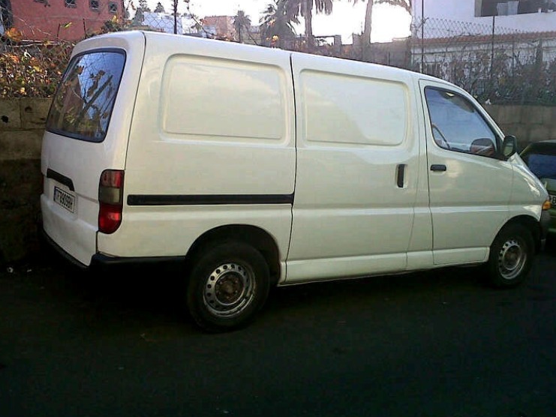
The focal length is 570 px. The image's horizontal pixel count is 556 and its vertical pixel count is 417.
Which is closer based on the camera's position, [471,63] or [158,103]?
[158,103]

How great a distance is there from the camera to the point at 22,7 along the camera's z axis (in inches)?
288

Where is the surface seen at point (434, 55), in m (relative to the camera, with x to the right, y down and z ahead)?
(2.98, -2.92, 11.11)

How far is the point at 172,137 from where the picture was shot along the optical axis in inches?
150

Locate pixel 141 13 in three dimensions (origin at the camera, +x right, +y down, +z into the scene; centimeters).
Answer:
(-175, -250, 734)

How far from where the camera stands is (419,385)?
3737 millimetres

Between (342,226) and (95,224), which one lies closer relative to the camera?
(95,224)

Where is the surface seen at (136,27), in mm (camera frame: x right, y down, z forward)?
(-1786, -2280, 7229)

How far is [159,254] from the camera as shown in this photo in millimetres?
3866

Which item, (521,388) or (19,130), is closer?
(521,388)

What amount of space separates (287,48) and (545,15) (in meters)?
17.1

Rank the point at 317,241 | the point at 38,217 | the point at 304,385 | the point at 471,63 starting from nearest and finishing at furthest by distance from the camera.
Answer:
1. the point at 304,385
2. the point at 317,241
3. the point at 38,217
4. the point at 471,63

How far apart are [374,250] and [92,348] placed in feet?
7.88

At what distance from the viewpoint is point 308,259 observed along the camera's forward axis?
180 inches

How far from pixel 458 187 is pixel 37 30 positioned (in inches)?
192

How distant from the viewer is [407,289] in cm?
582

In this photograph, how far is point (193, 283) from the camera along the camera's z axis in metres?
4.08

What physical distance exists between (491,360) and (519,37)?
10.2 metres

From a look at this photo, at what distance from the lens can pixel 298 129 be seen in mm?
4328

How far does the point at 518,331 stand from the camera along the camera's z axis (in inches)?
189

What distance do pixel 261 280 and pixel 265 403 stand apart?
3.73 ft

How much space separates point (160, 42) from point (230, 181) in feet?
3.42

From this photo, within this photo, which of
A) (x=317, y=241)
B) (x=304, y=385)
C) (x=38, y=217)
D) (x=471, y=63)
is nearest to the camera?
(x=304, y=385)
